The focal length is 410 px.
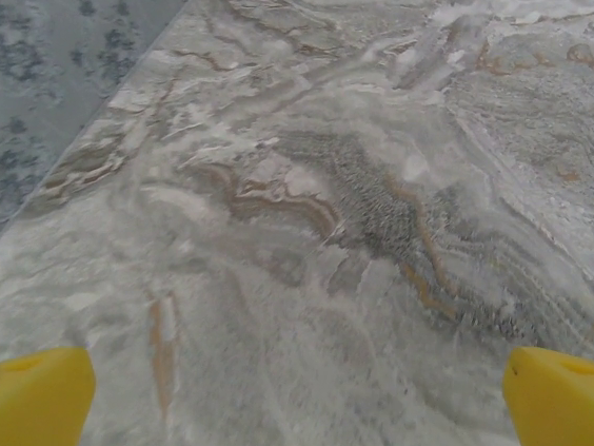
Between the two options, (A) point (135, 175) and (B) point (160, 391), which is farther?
(A) point (135, 175)

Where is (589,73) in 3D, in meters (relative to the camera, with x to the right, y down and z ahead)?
(0.146, -0.075, 0.205)

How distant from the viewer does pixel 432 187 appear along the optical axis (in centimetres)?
19.0

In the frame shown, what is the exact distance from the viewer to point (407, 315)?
0.547ft

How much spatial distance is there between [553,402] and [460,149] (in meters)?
0.14

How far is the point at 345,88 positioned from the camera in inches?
8.77

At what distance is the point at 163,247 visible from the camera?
0.20 m

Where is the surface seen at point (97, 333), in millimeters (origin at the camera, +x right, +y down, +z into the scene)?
(-88, 49, 181)

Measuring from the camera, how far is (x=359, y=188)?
19.5cm

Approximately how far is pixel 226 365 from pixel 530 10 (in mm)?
245

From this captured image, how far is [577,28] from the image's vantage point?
218 mm

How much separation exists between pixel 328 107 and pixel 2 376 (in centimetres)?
18.4

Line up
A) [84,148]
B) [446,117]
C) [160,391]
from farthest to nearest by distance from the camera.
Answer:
1. [84,148]
2. [446,117]
3. [160,391]

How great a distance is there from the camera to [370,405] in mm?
155

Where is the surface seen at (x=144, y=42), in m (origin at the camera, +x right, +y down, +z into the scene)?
(-0.122, -0.144, 0.325)

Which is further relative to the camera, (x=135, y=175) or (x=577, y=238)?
(x=135, y=175)

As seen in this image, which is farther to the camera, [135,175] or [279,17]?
[279,17]

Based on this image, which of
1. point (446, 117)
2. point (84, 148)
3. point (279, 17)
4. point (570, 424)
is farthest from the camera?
point (279, 17)

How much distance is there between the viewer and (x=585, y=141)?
18.9 centimetres

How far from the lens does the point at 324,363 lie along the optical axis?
0.16 m

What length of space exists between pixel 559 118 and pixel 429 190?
74 millimetres

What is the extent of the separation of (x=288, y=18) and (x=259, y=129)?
86 mm

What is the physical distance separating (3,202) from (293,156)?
201 mm
